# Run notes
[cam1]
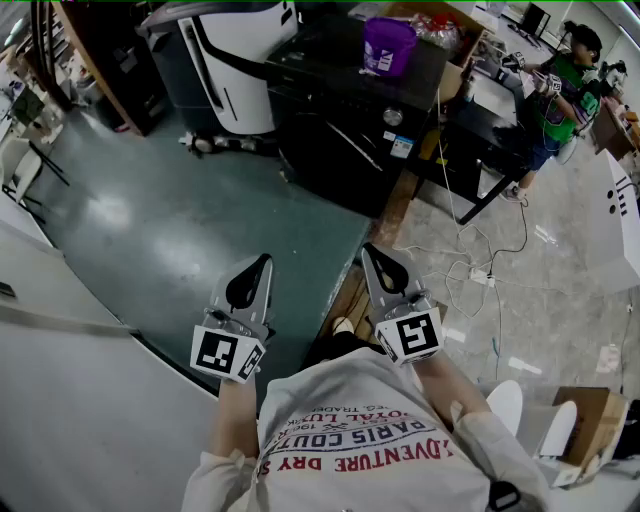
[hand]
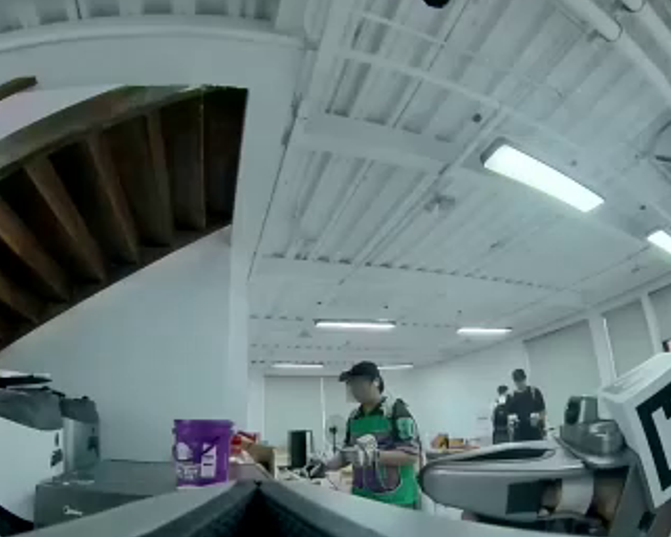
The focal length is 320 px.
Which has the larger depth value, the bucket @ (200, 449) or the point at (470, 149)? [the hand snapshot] point at (470, 149)
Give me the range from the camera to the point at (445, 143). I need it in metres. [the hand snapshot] 2.07
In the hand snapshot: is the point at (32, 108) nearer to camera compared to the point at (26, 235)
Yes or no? Yes.
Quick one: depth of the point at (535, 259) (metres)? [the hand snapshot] 3.52
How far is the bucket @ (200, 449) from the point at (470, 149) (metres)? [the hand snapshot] 2.03
